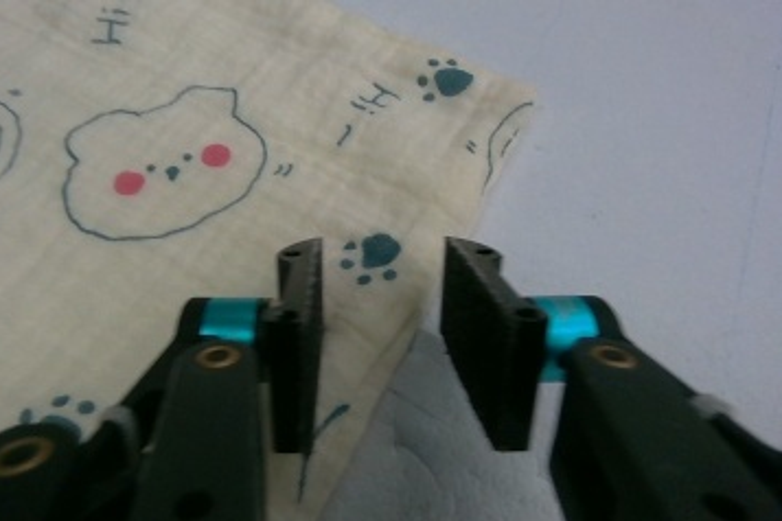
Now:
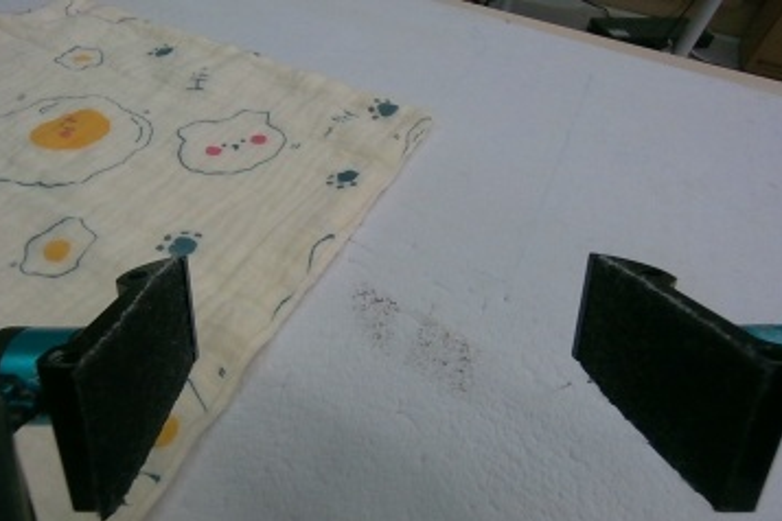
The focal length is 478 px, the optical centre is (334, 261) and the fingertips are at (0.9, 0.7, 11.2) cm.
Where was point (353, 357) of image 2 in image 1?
out of view
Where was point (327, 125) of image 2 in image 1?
[343, 119]
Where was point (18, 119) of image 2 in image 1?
out of view
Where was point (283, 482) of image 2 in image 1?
out of view
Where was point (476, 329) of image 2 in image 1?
out of view
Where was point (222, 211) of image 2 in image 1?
[139, 337]
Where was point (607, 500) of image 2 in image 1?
out of view
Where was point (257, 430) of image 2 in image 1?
out of view
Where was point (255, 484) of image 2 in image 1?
out of view
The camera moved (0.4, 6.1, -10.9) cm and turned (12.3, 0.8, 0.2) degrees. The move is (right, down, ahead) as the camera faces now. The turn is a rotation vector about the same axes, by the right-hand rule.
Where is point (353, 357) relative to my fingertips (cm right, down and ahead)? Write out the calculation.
Match in image 1: out of view, so can't triangulate
Depth ≈ 16.3 cm
Right of the camera = (x − centre x) × depth / focal length = (353 − 334) × 16.3 / 478 = 0.6 cm
Down from the camera = (y − centre y) × depth / focal length = (357 − 261) × 16.3 / 478 = 3.3 cm
Offset = (right, down, depth) − fingertips = (0.6, 3.3, 16.3) − (0.9, 0.7, 11.2) = (-0.3, 2.6, 5.1) cm
Is that point where the fingertips would close? no
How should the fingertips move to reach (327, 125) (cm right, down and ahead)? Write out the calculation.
Match in image 1: (343, 119)
Lens distortion: small
With the camera's turn undone = (343, 119) rotated by (-12.3, -0.8, -0.2) degrees = (336, 226)
Disparity in y = 226 − 125 = 101 px
Pixels from centre = 226 − 261 = -35 px
Depth = (focal length × move down − pixels from centre × move ahead) / disparity = (478 × 6.1 − (-35) × (-10.9)) / 101 = (2915.8 − 381.5) / 101 = 2534.3 / 101 = 25.1 cm
Right of the camera = (x − centre x) × depth / focal length = (327 − 334) × 25.1 / 478 = -0.4 cm
Down from the camera = (y − centre y) × depth / focal length = (125 − 261) × 25.1 / 478 = -7.1 cm
Offset = (right, down, depth) − fingertips = (-0.4, -7.1, 25.1) − (0.9, 0.7, 11.2) = (-1.3, -7.8, 13.9) cm
Is that point where the fingertips would close? no
